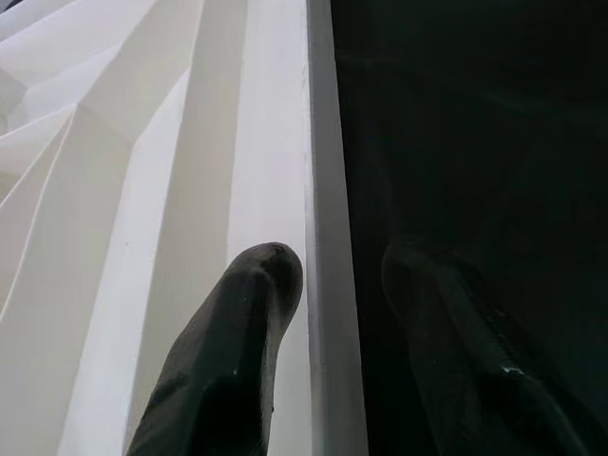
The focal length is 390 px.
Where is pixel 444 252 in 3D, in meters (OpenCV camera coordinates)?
(0.029, 0.006, 0.082)

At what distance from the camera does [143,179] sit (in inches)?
8.48

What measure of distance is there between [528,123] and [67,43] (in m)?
0.31

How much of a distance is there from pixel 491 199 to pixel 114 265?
17.7 centimetres

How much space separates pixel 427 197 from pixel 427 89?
0.176ft

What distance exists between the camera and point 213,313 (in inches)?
2.63

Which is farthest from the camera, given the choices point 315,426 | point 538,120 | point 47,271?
point 47,271

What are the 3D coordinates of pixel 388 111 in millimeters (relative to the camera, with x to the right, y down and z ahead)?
(36, -50, 167)

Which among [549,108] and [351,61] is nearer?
[549,108]

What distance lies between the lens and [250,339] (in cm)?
6.2

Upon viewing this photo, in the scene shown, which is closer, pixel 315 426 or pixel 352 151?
pixel 315 426

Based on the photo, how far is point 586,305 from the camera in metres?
0.10

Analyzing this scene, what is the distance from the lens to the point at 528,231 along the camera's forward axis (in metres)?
0.12

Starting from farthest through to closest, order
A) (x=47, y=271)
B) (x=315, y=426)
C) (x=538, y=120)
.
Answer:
(x=47, y=271), (x=538, y=120), (x=315, y=426)

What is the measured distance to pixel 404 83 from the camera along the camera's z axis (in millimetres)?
171

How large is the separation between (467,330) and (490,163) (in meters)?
0.09

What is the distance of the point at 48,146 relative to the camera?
204mm

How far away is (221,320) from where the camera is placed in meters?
0.07

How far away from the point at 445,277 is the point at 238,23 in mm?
214

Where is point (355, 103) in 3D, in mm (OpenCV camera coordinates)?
(23, -57, 177)

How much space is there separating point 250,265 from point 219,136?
128mm

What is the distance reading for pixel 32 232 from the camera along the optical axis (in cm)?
17.8
